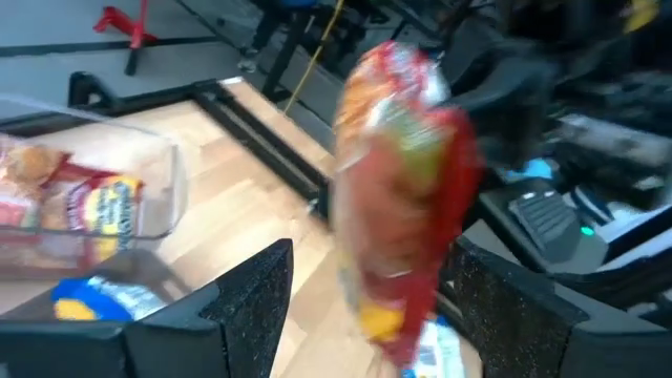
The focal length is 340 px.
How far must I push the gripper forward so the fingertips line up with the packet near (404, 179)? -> Around 0.7 cm to go.
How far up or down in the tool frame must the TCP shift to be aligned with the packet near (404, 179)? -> Move the gripper 2.2 cm up.
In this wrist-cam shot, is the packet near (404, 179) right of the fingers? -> Yes.
